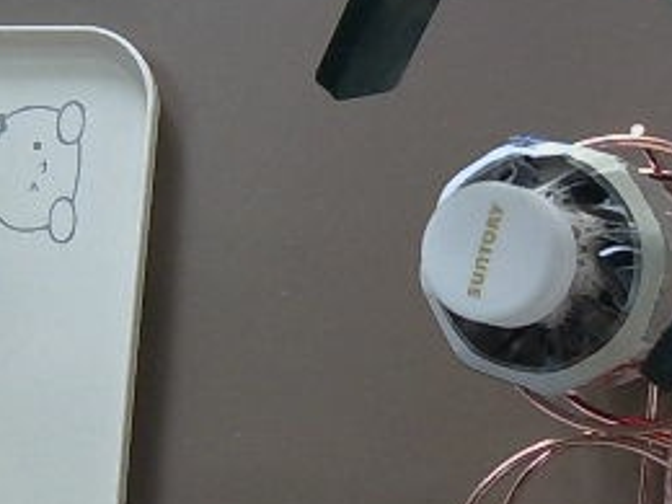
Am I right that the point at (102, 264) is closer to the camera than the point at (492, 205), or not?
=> No
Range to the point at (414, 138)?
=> ~48.6 cm
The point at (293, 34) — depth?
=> ~50.7 cm
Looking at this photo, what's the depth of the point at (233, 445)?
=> ~49.0 cm
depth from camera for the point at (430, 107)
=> ~48.6 cm
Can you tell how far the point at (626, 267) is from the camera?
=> ~28.3 cm
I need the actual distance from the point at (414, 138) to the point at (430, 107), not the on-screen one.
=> ~1.4 cm
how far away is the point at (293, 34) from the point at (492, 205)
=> ~25.4 cm
